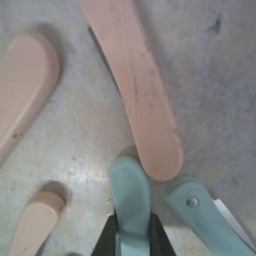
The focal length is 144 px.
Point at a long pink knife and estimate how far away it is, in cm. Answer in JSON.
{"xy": [136, 89], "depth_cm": 6.7}
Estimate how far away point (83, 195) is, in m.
0.10
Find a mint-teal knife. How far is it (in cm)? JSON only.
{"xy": [130, 192], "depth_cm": 7.8}
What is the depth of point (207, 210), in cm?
8.2
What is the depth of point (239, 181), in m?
0.08
